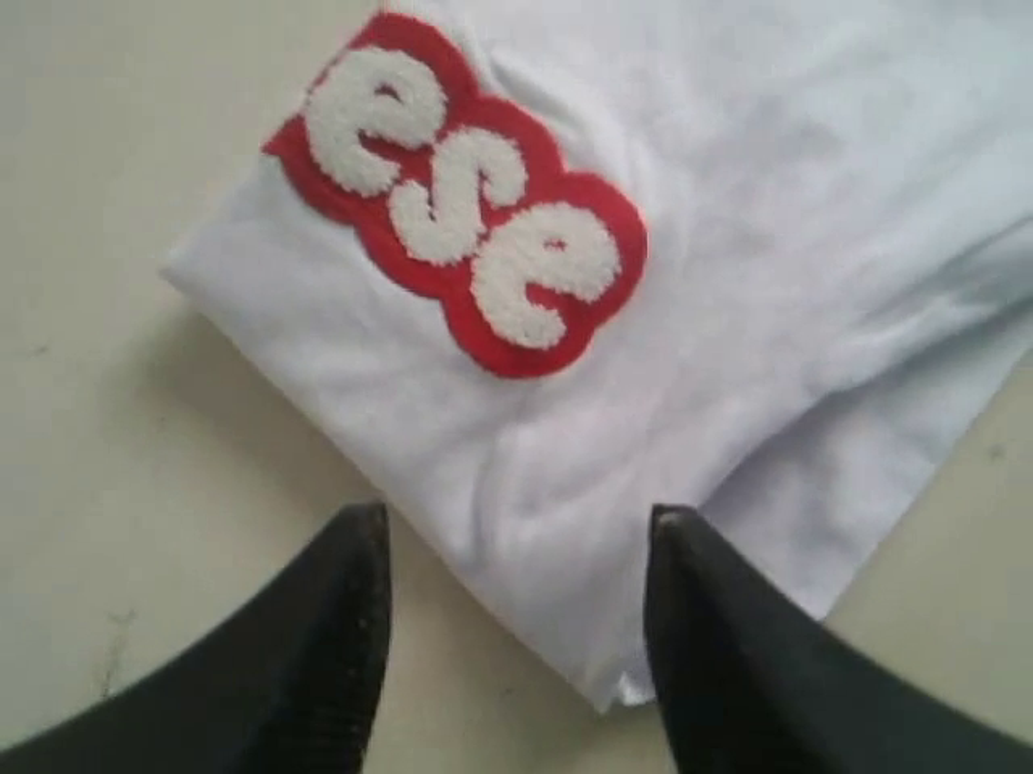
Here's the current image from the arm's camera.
### How much jaw opening does the red logo near (x=454, y=186) require?
(A) 7.5 centimeters
(B) 26.2 centimeters
(C) 14.0 centimeters
(D) 48.9 centimeters
A

### Along the viewing direction, how far away is the red logo near (x=454, y=186)?
(A) 13.8 centimeters
(B) 27.3 centimeters
B

### Taking depth into account, what's the distance between the red logo near (x=454, y=186) and the white T-shirt near (x=583, y=265)?
(A) 2.6 centimeters
(B) 3.7 centimeters
(C) 5.2 centimeters
(D) 7.4 centimeters
C

### Tell me the actual length of the red logo near (x=454, y=186).
(A) 5.1 centimeters
(B) 13.1 centimeters
(C) 8.2 centimeters
B

### I'd like the distance from the camera to the white T-shirt near (x=583, y=265).
(A) 26.7 centimeters
(B) 49.3 centimeters
(C) 91.1 centimeters
A

